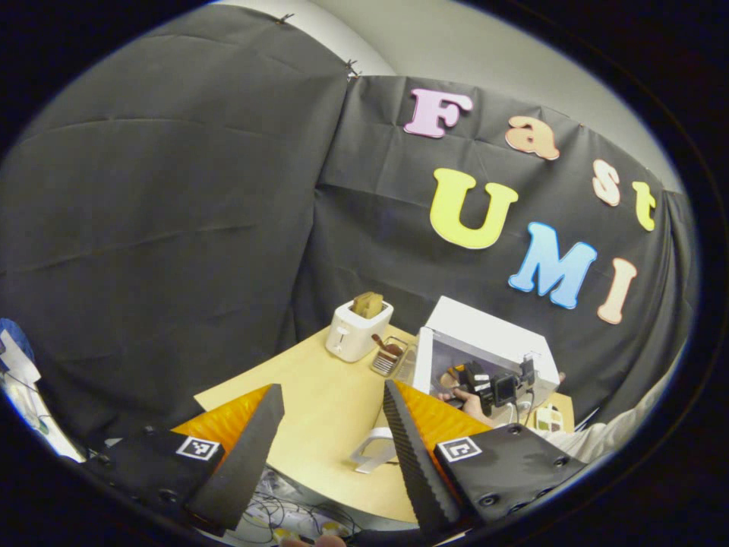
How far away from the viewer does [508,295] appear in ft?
3.006

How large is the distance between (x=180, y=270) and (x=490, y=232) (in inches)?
46.35

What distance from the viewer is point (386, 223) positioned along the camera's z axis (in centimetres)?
101.9

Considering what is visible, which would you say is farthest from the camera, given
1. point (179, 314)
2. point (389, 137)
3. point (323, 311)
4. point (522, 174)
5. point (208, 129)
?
point (323, 311)

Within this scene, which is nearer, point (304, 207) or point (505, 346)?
point (505, 346)

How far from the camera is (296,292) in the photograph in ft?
3.952

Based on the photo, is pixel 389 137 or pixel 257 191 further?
pixel 389 137

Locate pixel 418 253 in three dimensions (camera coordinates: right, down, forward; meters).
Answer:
(0.227, -0.097, 1.007)

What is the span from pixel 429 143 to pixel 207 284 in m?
1.115

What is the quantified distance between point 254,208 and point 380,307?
620 mm

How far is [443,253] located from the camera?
38.41 inches

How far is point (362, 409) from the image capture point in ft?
1.899

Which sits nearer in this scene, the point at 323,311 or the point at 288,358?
the point at 288,358

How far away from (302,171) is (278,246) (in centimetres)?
38.3

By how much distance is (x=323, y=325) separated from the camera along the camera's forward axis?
1.202m

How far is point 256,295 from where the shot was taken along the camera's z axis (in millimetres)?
967

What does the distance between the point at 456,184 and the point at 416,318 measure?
2.232 feet

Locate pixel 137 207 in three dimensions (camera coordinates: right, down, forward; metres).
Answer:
(-0.625, -0.224, 0.432)

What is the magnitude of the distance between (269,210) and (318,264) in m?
0.382

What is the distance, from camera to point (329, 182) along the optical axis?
1.042 metres

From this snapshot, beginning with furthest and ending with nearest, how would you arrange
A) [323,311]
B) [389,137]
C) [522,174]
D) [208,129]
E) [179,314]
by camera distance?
1. [323,311]
2. [389,137]
3. [522,174]
4. [179,314]
5. [208,129]

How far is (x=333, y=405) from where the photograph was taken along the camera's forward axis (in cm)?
56.8

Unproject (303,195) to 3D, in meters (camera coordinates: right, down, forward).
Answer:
(-0.259, -0.388, 0.984)
